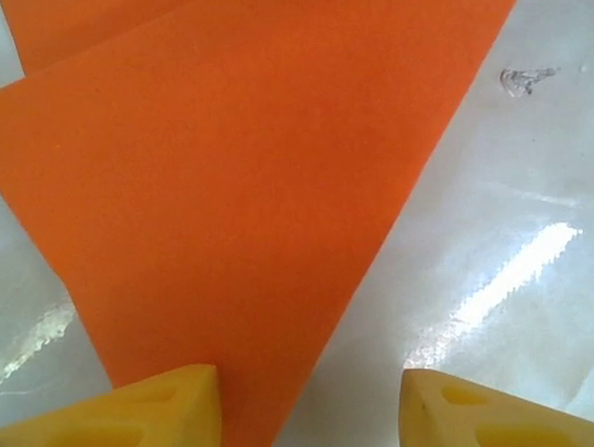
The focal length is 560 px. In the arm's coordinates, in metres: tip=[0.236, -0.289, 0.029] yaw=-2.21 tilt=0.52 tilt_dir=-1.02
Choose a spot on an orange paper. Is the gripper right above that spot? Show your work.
Orange paper: pixel (211, 170)
Where the gripper would land: (298, 373)
Offset right in the image ≈ -0.017 m
Offset up in the image ≈ 0.038 m
Image right, in the arm's axes = (cos(yaw), sin(yaw)) = (cos(-2.21), sin(-2.21)) = (-0.597, -0.803)
Image up, in the arm's axes = (-sin(yaw), cos(yaw)) = (0.803, -0.597)
Move = offset right × image right + offset up × image up = -0.017 × (-0.597, -0.803) + 0.038 × (0.803, -0.597) = (0.041, -0.009) m
Target = tip + move = (0.236, -0.289) + (0.041, -0.009) = (0.277, -0.298) m
Length of the move = √(0.041² + (-0.009)²) = 0.042 m
Lined up (within 0.02 m)? 0.042 ≥ 0.02, so no
